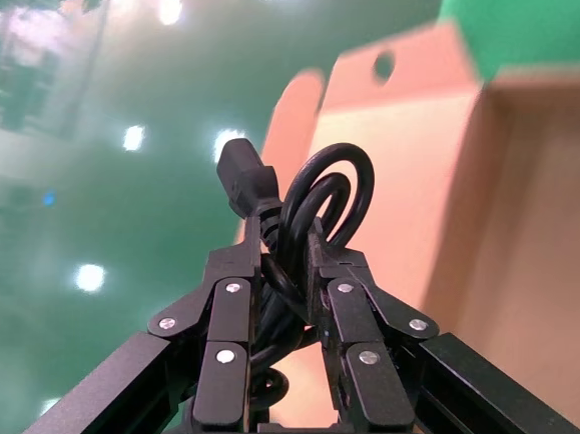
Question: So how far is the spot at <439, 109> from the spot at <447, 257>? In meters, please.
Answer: 0.110 meters.

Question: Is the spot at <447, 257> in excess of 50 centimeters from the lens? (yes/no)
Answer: No.

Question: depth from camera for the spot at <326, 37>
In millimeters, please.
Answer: 492 millimeters.

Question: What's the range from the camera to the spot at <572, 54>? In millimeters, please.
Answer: 327 millimeters.

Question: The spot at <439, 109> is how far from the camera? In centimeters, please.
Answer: 33.3 centimeters.

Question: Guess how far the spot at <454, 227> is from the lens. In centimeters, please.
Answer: 31.3 centimeters.

